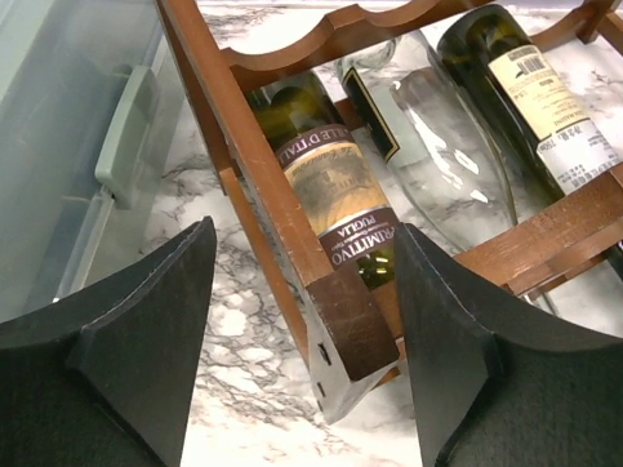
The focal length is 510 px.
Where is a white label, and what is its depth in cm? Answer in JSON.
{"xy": [575, 154], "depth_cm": 38.6}
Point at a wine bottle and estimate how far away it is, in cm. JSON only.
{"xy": [538, 124], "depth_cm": 39.9}
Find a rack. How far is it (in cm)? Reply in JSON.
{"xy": [346, 328], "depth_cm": 13.4}
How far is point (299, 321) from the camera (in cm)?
36.1
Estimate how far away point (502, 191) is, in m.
0.390
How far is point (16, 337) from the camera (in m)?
0.067
